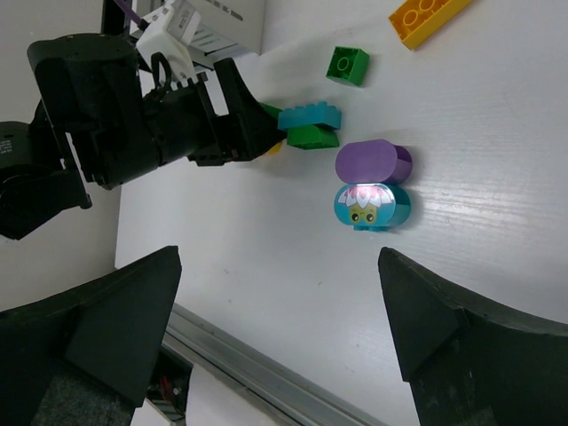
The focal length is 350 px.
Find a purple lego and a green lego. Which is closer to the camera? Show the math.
Purple lego: pixel (369, 161), depth ≈ 30.9 cm
Green lego: pixel (350, 61), depth ≈ 34.3 cm
Comparison: 30.9 < 34.3
Closer to the camera: purple lego
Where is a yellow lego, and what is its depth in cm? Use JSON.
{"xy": [419, 18], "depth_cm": 29.6}
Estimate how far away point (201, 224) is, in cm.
53.7
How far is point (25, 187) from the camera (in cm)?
24.6
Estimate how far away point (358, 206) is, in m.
0.314
